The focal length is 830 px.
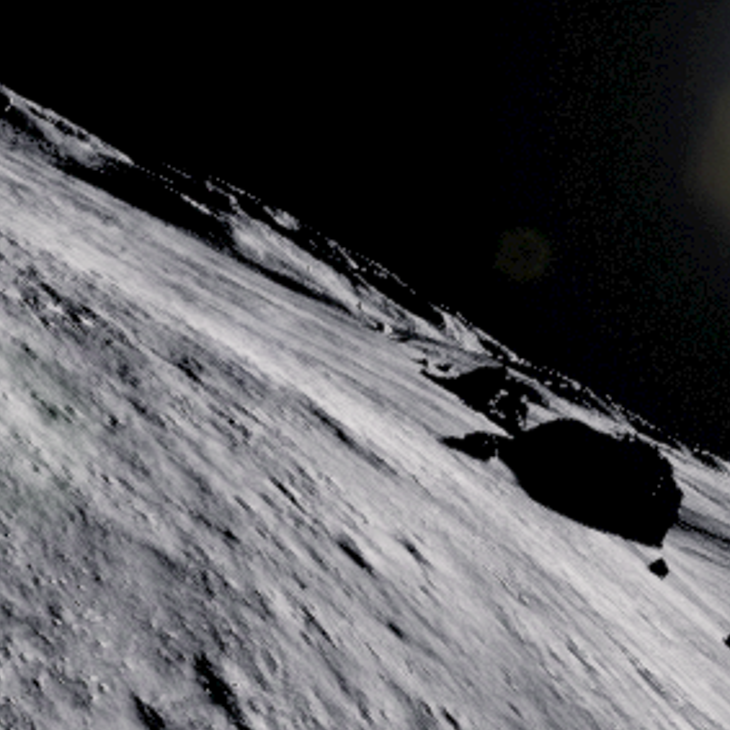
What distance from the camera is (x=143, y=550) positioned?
11700 millimetres

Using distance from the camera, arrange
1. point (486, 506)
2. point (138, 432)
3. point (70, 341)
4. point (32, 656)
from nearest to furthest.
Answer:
point (32, 656) < point (138, 432) < point (70, 341) < point (486, 506)

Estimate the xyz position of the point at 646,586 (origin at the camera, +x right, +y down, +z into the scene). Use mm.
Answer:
(14697, 11379, 43257)

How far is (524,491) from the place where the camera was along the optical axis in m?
45.1

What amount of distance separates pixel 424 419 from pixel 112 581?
39360mm

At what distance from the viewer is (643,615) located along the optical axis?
33860 mm

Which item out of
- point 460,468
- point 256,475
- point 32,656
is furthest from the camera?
point 460,468

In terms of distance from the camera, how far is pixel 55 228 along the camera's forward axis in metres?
48.3

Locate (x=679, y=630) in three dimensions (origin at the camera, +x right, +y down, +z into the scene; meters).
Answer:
(13.99, 11.62, 36.91)

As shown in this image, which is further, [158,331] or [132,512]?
[158,331]

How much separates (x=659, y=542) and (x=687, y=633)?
3799cm

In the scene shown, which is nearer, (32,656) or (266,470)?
(32,656)

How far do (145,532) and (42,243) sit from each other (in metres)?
23.4

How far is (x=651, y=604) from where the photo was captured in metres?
37.8

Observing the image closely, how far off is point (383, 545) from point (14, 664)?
1068 cm

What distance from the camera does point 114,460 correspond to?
14.2 metres

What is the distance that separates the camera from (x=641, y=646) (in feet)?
88.5

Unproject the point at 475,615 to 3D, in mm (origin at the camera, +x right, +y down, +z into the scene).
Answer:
(2413, 5261, 17993)

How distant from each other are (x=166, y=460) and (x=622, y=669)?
13797mm

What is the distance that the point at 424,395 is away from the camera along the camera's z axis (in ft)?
219

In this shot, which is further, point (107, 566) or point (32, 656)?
point (107, 566)

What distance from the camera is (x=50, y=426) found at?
45.7ft

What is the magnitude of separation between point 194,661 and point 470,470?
3048 cm
